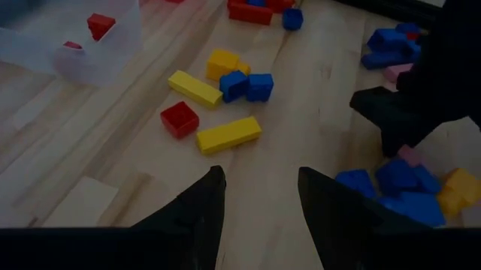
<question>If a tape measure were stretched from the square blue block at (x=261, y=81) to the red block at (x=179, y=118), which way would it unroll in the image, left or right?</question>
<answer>Left.</answer>
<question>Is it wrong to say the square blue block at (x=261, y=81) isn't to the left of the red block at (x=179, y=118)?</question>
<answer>No.</answer>
